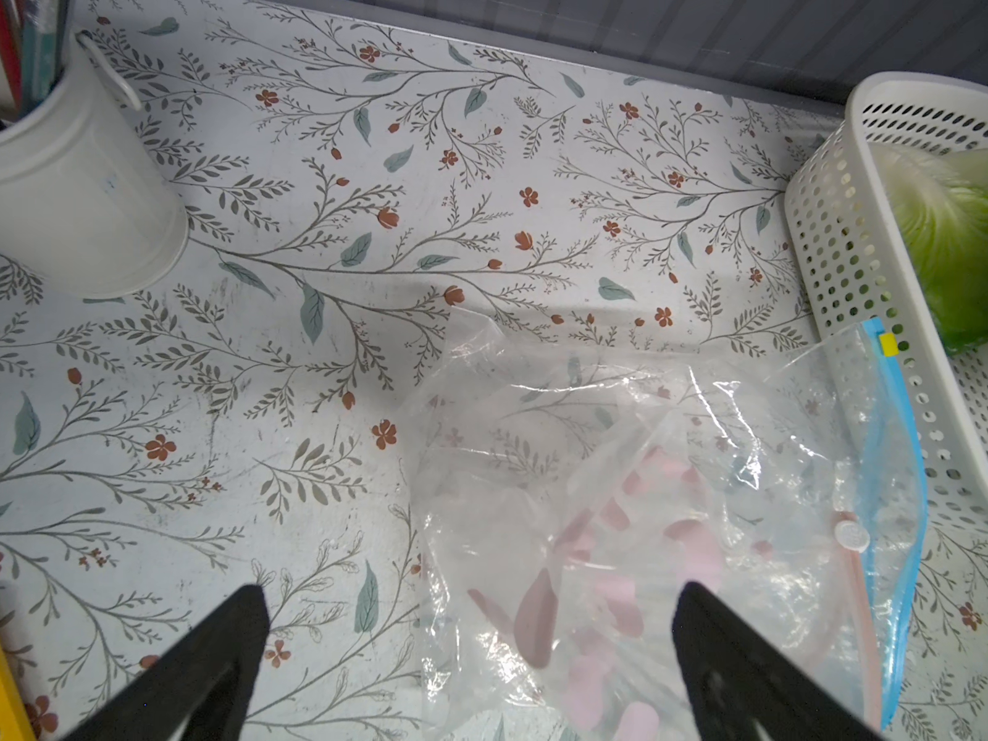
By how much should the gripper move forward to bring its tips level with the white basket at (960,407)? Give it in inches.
approximately 6.1 inches
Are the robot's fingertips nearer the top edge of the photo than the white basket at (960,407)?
no
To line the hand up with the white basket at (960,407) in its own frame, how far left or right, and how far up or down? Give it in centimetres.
right: 30.3 centimetres; down: 4.6 centimetres
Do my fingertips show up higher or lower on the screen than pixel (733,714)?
higher
